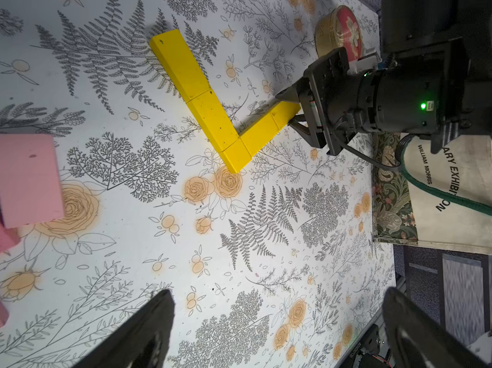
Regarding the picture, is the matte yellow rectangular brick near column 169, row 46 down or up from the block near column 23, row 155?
Up
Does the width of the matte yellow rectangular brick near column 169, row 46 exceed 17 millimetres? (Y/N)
Y
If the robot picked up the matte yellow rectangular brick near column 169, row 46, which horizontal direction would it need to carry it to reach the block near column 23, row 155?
Left
